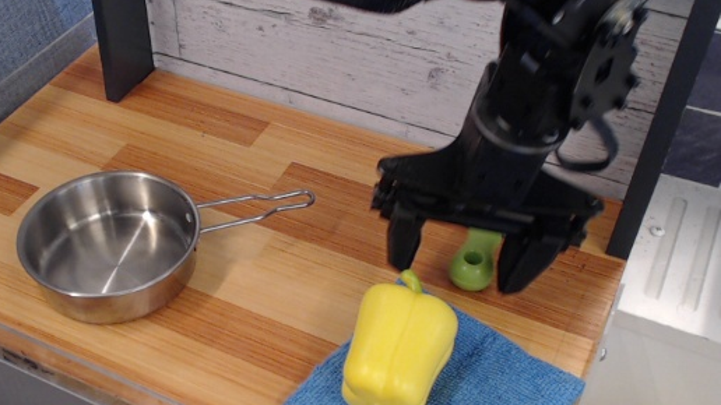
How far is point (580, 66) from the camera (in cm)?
30.5
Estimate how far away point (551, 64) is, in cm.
32.1
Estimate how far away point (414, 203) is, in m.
0.397
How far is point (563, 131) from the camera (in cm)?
34.9
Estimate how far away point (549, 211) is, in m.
0.384
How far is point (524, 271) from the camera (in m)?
0.412
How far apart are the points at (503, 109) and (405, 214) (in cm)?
7.1
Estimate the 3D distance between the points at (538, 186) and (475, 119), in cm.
6.0
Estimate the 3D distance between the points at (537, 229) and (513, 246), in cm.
2.9
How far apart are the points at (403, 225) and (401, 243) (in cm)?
1.4
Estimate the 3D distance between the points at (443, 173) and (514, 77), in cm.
6.7
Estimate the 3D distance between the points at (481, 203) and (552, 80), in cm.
7.8
